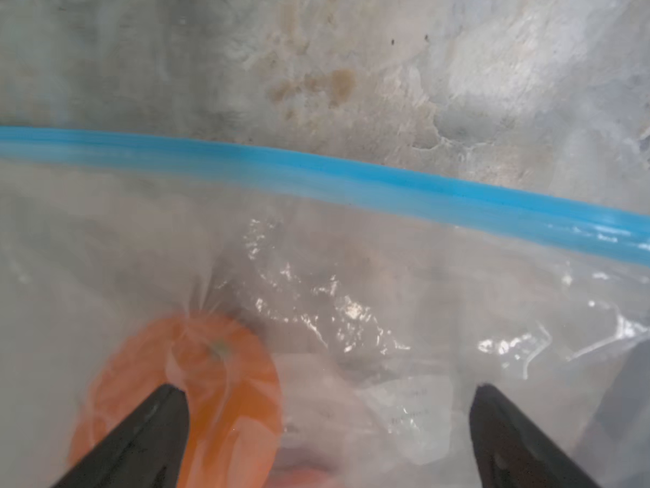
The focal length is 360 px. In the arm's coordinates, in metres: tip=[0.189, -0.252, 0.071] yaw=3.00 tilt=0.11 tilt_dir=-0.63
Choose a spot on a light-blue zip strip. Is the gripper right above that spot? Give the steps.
Light-blue zip strip: at (501, 208)
Going straight down, the gripper lands at: (344, 255)
Gap right in the picture ≈ 0.059 m
Gap up in the picture ≈ 0.024 m
Picture right, in the arm's axes = (cos(yaw), sin(yaw)) = (cos(3.00), sin(3.00)) = (-0.990, 0.141)
Picture up, in the arm's axes = (-sin(yaw), cos(yaw)) = (-0.141, -0.990)
Move = gap right × picture right + gap up × picture up = 0.059 × (-0.990, 0.141) + 0.024 × (-0.141, -0.990) = (-0.062, -0.015) m
Target = tip + move = (0.189, -0.252) + (-0.062, -0.015) = (0.127, -0.267) m
Length of the move = √((-0.062)² + (-0.015)²) = 0.064 m
Lined up (within 0.02 m)? 0.064 ≥ 0.02, so no
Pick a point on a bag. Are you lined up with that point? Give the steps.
Bag: at (325, 291)
Going straight down, the gripper lands at: (344, 255)
Gap right in the picture ≈ -0.008 m
Gap up in the picture ≈ -0.018 m
Picture right, in the arm's axes = (cos(yaw), sin(yaw)) = (cos(3.00), sin(3.00)) = (-0.990, 0.141)
Picture up, in the arm's axes = (-sin(yaw), cos(yaw)) = (-0.141, -0.990)
Move = gap right × picture right + gap up × picture up = -0.008 × (-0.990, 0.141) + (-0.018) × (-0.141, -0.990) = (0.010, 0.017) m
Target = tip + move = (0.189, -0.252) + (0.010, 0.017) = (0.199, -0.235) m
Length of the move = √(0.010² + 0.017²) = 0.01972 m
Lined up (within 0.02 m)? 0.01972 < 0.02, so yes
